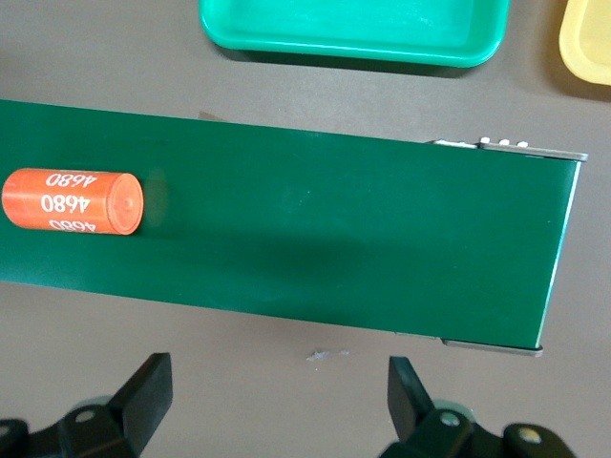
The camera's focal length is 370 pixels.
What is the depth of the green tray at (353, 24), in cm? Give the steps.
True size ≈ 24.6 cm
Edge pixels: (206, 34), (504, 34)
Size in pixels = 504 - 206 = 298 px
Distance from the camera = focal length * true size / size in pixels = 370 * 24.6 / 298 = 30.5 cm
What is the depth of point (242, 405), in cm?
39.8
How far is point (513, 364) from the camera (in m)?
0.369
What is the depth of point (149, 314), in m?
0.386
